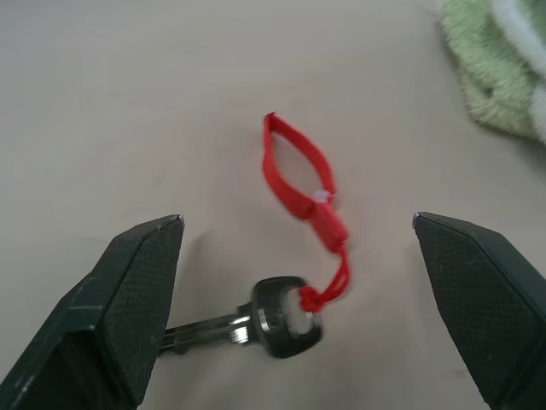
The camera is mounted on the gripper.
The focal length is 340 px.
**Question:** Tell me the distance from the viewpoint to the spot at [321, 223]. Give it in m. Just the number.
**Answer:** 0.119

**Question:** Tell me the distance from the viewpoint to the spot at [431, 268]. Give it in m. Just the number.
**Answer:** 0.093

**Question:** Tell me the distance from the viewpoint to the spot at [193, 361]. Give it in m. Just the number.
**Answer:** 0.096

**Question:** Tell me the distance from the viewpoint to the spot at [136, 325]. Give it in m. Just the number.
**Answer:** 0.068

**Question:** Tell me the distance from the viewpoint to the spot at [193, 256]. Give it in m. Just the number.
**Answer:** 0.112

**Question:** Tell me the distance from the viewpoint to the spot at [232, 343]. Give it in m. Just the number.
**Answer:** 0.100

